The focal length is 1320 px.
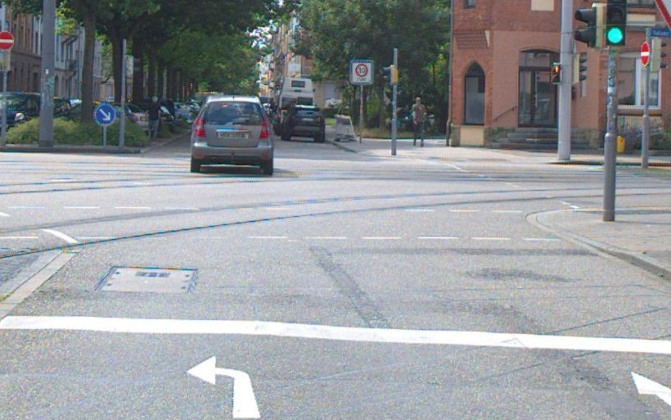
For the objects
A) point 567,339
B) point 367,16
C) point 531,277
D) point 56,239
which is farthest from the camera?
point 367,16

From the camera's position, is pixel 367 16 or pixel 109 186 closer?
pixel 109 186

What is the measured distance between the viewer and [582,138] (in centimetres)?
4946

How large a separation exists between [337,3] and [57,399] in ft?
220

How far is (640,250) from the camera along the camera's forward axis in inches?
568

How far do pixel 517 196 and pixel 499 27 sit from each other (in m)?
27.9

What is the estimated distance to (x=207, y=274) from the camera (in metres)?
11.6

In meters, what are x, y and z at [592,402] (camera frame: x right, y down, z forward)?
(1.35, 0.96, 7.12)

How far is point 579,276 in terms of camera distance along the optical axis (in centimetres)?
1252

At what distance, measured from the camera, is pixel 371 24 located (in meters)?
72.9

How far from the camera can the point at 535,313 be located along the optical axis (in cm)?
1013

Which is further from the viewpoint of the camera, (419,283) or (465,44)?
(465,44)

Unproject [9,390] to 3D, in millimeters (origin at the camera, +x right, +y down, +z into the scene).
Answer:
(-1670, 878, 6790)

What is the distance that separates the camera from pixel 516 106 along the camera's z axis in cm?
5010

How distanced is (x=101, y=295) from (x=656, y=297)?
4651 mm

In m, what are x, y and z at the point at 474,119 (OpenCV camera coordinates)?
(5.29, -3.28, 50.70)

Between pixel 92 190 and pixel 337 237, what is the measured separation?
7.36 metres

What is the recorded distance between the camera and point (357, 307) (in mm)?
10084

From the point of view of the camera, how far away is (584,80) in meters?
50.3

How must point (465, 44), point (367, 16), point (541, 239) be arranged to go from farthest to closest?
point (367, 16)
point (465, 44)
point (541, 239)

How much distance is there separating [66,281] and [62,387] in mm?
4060

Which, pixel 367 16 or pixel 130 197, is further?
pixel 367 16

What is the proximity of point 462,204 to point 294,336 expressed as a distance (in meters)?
12.2
